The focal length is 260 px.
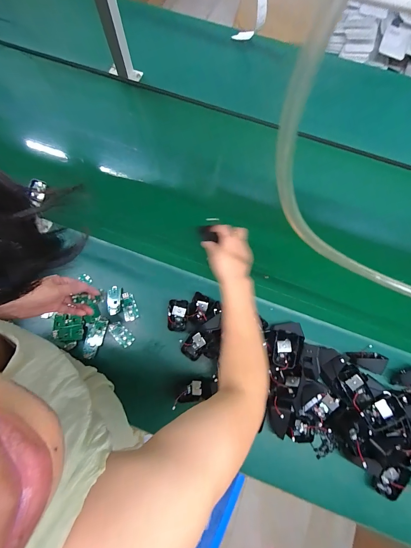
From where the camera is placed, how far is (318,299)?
641 mm

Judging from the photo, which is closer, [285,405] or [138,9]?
[285,405]

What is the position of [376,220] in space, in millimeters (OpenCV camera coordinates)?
(525, -163, 803)

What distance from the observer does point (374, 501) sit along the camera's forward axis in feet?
1.641

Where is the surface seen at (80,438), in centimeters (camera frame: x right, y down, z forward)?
(-9.7, 12.8, 20.4)

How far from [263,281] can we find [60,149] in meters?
0.678

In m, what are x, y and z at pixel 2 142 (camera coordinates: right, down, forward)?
(-0.548, -0.355, 0.705)

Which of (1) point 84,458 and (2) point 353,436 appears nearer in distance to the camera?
(1) point 84,458

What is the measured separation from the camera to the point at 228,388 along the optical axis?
356mm

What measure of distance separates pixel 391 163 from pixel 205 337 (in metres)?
0.732

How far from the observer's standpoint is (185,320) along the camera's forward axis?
0.590 metres

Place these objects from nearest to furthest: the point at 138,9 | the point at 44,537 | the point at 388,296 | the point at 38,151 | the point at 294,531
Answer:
the point at 44,537
the point at 388,296
the point at 38,151
the point at 138,9
the point at 294,531

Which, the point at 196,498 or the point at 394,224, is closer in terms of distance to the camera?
the point at 196,498

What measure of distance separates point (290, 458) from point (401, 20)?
2.330 meters

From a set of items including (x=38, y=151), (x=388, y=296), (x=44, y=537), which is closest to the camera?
(x=44, y=537)

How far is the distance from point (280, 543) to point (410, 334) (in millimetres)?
1153

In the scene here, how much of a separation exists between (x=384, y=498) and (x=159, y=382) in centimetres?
48.9

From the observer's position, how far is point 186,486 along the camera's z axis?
21.0cm

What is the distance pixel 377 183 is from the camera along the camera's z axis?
77.9cm

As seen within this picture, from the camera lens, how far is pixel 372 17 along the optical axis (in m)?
1.503

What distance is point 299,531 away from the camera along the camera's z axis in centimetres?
115.3

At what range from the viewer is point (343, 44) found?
159.1 centimetres

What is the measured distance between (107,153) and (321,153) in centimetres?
62.7
